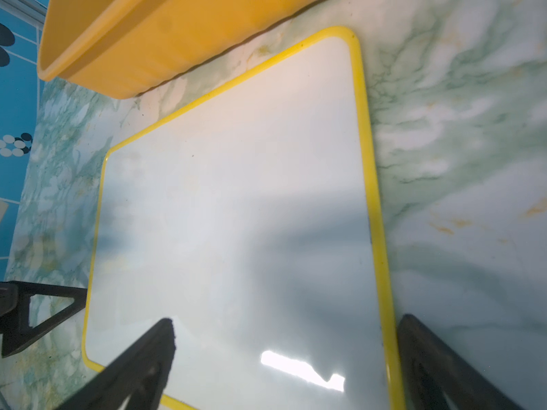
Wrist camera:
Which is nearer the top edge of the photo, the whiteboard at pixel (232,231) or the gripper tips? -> the whiteboard at pixel (232,231)
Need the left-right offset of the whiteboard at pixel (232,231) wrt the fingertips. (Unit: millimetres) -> 29 mm left
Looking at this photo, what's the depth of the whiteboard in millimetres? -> 150 mm
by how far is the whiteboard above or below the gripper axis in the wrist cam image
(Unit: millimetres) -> 4 mm up
